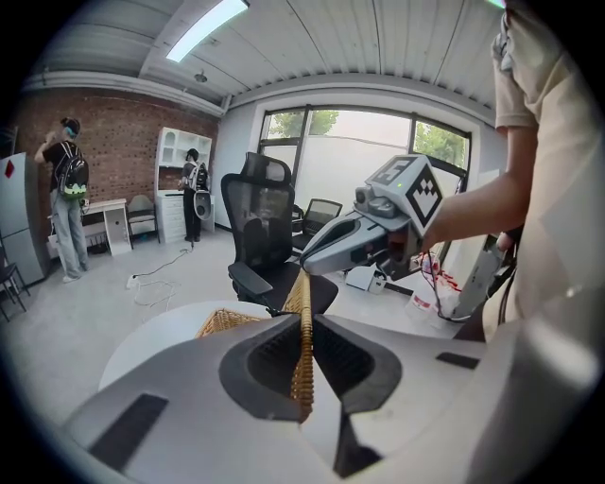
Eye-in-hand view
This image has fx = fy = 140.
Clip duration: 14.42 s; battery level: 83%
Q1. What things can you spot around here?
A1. I can see two grippers, a woven item, office chairs, a white desk, a white cabinet, a refrigerator, windows and some people.

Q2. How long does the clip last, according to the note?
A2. The clip lasts 14.42 s.

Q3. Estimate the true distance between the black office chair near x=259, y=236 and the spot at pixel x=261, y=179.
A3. 1.2 ft.

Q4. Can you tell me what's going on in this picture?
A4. A gripper's dark jaws hold a woven, tan-colored item in a bright room while a person beside it holds another gripper device to the same item, with other people in the background.

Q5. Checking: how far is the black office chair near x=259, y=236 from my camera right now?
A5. 2.9 ft.

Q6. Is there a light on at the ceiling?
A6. Yes, there is.

